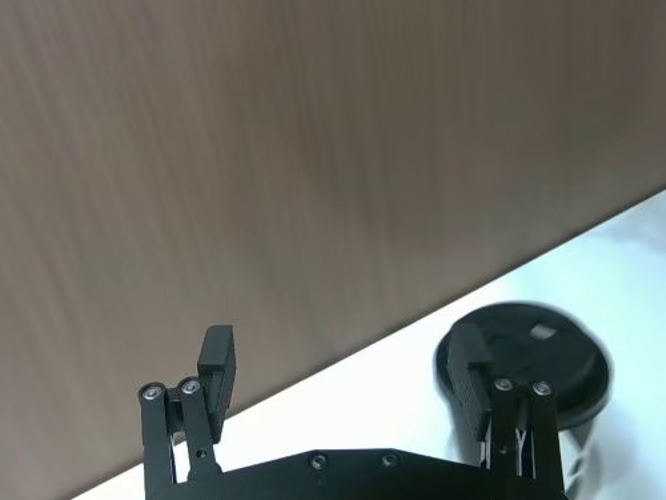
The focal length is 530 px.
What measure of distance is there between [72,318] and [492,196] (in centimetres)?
37.7

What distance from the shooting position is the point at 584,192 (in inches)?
22.94

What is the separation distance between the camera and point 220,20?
0.325m

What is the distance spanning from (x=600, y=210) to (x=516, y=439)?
0.538 meters

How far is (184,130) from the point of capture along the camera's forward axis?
0.335 metres

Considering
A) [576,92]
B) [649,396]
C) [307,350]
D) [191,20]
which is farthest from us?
[576,92]

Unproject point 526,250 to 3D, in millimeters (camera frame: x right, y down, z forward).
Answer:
(206, 0, 559)

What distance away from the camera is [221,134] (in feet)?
1.143

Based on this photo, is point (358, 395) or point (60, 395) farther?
point (358, 395)

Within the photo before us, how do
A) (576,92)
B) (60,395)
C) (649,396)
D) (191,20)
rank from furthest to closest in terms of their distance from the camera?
1. (576,92)
2. (649,396)
3. (60,395)
4. (191,20)

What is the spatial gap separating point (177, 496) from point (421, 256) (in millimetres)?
377

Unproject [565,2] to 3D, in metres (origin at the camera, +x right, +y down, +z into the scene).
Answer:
(0.216, -0.230, 0.480)

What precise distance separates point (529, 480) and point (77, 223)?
28.9 cm

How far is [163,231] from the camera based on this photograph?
0.348 meters

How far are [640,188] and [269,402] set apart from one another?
51.5cm

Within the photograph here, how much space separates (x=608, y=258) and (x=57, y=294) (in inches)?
19.71

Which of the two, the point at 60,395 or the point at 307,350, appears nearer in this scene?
the point at 60,395

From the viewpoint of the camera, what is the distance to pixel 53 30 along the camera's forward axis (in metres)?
0.280

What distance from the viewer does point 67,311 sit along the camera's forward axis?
331 millimetres

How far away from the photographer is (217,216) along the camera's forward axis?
0.365 meters

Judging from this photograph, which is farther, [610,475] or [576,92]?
[576,92]

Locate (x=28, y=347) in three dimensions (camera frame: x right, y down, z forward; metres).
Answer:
(-0.191, 0.061, 0.325)

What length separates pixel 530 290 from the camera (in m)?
0.509
